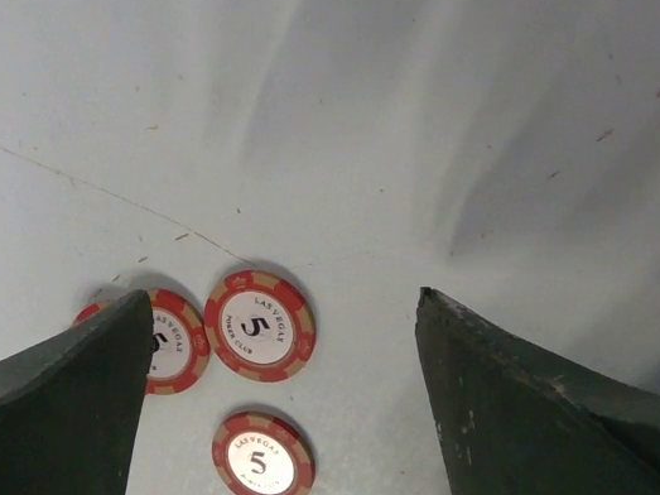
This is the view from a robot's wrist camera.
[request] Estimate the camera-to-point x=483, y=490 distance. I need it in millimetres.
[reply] 102
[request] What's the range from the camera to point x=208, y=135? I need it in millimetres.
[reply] 168
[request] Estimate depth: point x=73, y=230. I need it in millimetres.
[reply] 193
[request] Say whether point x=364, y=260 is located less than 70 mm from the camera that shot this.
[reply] nope
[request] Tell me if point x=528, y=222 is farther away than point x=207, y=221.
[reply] nope
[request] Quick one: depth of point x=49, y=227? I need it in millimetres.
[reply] 196
